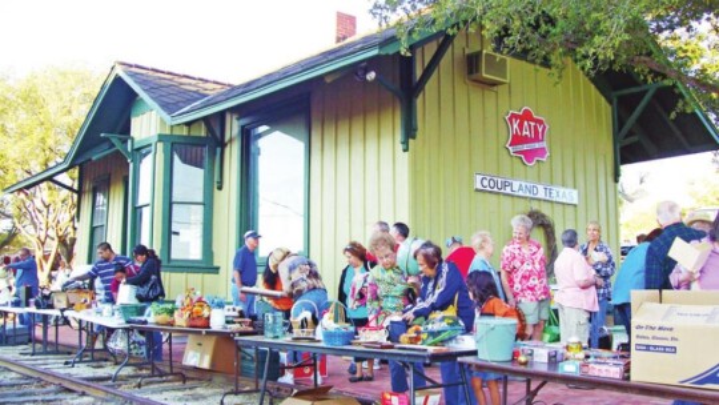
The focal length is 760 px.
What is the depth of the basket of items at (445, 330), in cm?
463.7
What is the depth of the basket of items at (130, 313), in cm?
790.6
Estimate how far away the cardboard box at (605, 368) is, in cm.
348.0
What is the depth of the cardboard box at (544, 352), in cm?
399.4
